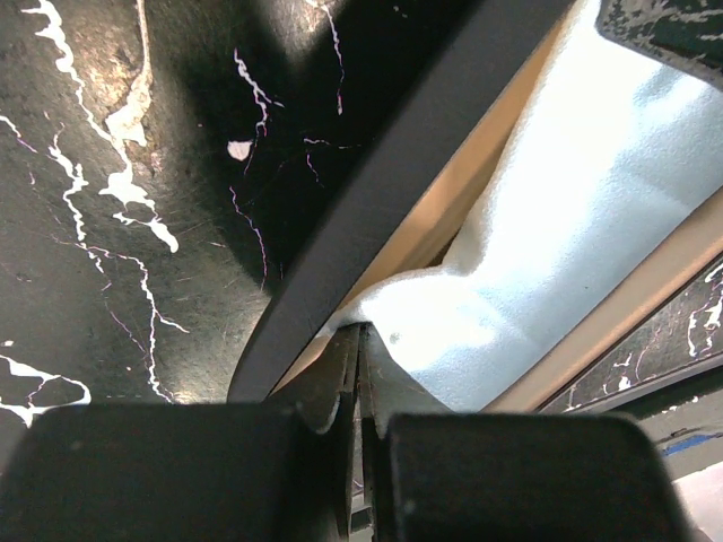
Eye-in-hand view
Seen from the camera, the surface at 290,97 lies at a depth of 11.0cm.
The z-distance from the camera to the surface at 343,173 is 12.6cm.
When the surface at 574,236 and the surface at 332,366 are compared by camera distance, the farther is the surface at 574,236.
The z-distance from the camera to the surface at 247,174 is 11.9cm.
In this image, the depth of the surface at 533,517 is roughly 2.9cm.
